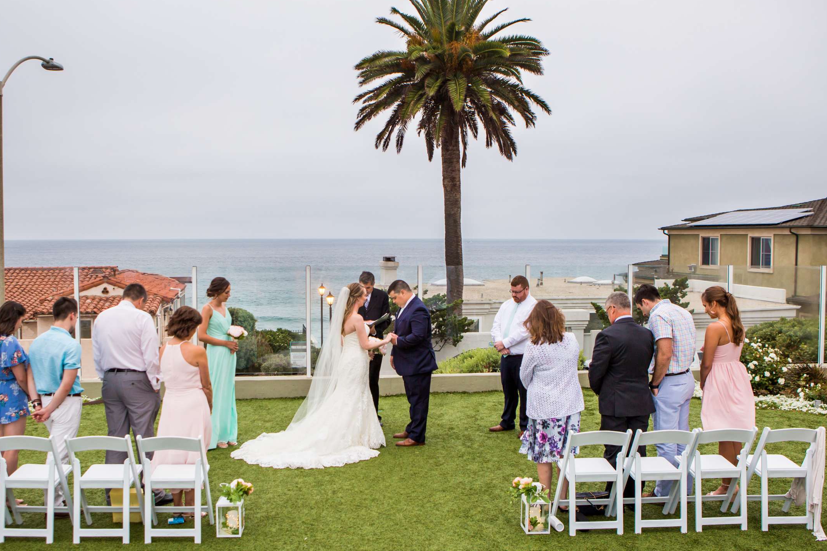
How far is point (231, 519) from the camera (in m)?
4.38
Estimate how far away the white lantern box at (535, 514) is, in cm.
446.1
